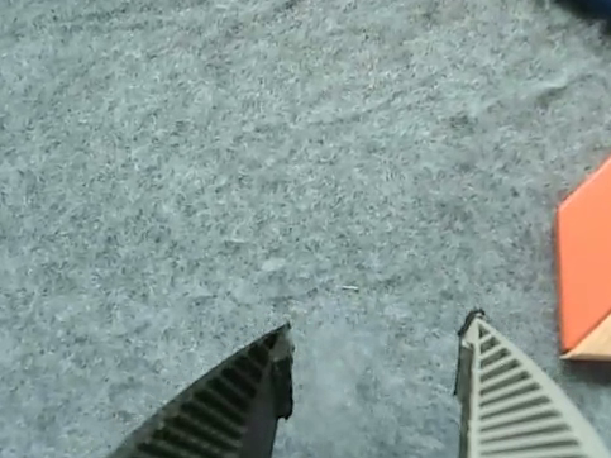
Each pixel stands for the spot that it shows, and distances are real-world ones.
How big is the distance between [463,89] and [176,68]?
92 mm

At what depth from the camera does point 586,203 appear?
0.134 m

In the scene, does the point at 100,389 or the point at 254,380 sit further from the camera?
the point at 100,389

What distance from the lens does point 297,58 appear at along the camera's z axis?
0.583 ft

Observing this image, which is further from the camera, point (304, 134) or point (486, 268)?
point (304, 134)

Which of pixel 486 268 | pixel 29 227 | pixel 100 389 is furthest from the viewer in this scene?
pixel 29 227

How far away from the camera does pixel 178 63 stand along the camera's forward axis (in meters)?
0.190

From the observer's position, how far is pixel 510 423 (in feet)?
0.301

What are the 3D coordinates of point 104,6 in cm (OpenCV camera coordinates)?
(-7.0, -7.7, 20.5)

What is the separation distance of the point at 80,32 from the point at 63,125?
35 millimetres

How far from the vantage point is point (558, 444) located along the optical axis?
0.086m

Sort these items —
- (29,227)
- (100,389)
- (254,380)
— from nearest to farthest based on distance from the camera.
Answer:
(254,380), (100,389), (29,227)

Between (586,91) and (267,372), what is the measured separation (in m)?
0.110

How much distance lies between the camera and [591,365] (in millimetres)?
133

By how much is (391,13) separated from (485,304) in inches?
3.55

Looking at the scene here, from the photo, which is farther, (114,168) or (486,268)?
(114,168)

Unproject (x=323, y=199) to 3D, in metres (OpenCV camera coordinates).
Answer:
(0.005, -0.008, 0.163)

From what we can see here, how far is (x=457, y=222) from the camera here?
0.495 feet

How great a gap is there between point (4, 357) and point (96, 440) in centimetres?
4.3

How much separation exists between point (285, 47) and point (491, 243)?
3.44 inches

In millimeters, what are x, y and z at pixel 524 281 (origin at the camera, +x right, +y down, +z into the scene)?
(55, 13, 142)

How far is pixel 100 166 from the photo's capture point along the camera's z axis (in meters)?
0.189

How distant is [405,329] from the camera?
0.484 feet
